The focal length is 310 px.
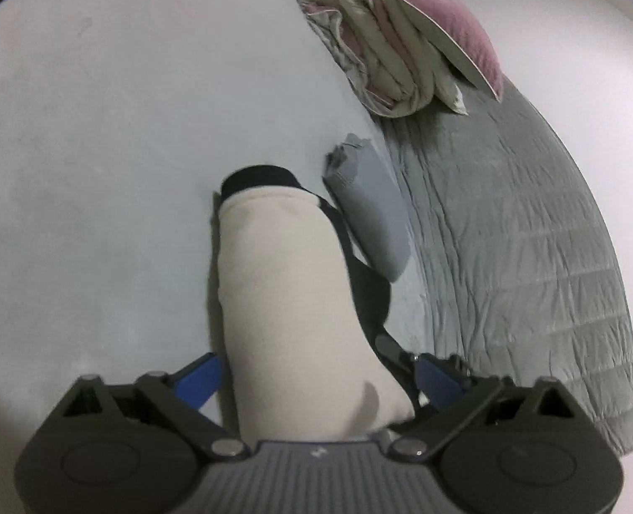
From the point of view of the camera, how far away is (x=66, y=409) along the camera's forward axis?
0.058 meters

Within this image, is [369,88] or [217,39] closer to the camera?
[217,39]

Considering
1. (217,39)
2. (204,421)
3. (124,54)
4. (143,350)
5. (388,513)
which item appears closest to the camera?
(388,513)

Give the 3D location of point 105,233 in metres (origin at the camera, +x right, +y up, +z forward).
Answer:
(-0.088, 0.012, 0.110)

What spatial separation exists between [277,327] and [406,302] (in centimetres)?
47.6

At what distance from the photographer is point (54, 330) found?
0.256 feet

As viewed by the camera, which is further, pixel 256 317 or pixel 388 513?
pixel 256 317

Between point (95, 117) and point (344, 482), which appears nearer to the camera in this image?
point (344, 482)

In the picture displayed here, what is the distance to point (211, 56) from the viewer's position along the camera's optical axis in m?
0.221

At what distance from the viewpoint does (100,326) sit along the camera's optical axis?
3.78 inches

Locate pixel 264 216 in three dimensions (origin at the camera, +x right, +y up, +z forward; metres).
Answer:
(-0.028, 0.021, 0.164)

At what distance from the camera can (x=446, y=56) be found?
71.2 centimetres

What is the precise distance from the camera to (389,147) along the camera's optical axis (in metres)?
0.956

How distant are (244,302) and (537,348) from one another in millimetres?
769

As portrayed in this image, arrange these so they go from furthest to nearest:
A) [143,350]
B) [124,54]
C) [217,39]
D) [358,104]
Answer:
1. [358,104]
2. [217,39]
3. [124,54]
4. [143,350]

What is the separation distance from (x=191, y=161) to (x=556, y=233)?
3.068 ft

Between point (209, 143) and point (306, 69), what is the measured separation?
37.4cm

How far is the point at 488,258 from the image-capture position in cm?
74.3

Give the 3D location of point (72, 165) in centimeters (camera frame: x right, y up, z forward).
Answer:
(-10.3, 4.2, 9.9)

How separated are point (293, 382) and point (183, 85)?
201 mm

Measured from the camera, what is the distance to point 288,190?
0.178 m

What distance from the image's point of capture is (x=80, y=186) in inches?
4.01

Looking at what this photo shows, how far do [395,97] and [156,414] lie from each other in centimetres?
102.3
